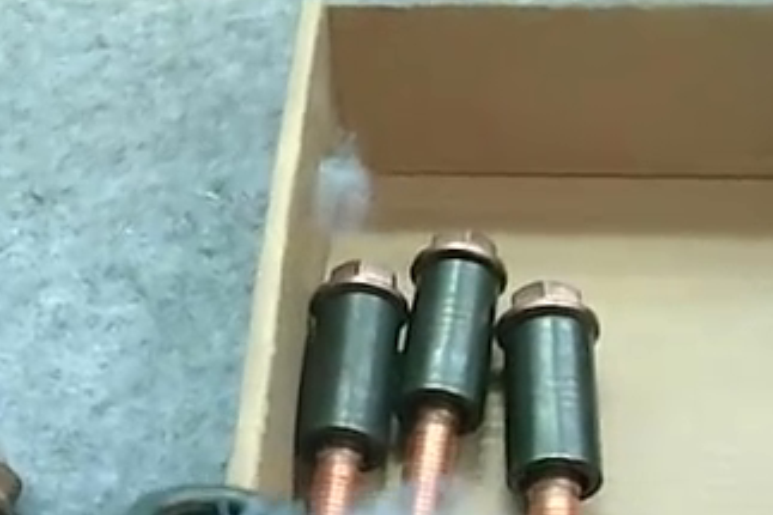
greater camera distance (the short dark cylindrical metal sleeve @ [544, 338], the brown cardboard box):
the brown cardboard box
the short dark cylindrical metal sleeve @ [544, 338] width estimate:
0.7 inches
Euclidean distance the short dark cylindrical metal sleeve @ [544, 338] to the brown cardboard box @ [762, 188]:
3.3 inches
